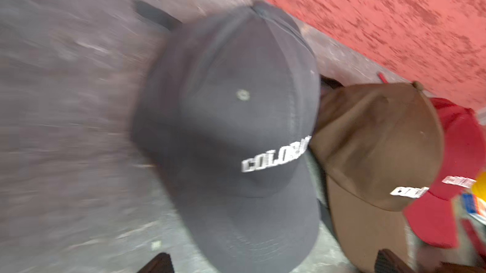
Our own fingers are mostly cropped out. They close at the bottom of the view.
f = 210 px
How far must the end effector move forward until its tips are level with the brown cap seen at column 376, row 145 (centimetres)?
13.6
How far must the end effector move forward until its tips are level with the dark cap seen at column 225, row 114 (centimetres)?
7.3
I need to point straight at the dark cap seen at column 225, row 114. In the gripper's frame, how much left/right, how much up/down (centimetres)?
3.3 to the left / 4.0 up
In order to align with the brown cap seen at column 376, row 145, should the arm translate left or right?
right
